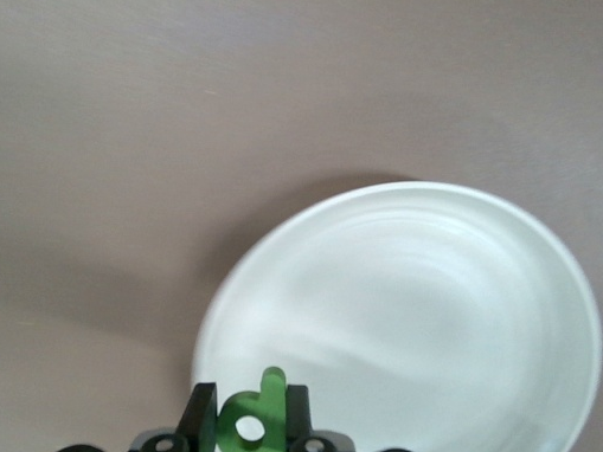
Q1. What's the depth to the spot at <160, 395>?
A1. Approximately 24.1 cm.

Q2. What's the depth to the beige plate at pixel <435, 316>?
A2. Approximately 23.8 cm.

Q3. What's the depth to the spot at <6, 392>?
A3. Approximately 23.3 cm.

